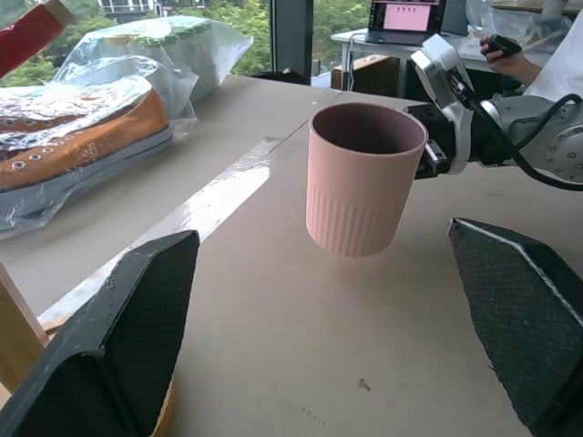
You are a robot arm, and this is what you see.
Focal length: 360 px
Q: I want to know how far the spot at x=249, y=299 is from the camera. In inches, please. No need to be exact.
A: 11 in
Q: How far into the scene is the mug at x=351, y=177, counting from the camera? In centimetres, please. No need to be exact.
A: 24 cm
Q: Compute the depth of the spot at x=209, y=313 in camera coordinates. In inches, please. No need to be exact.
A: 11 in
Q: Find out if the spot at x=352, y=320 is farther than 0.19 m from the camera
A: Yes
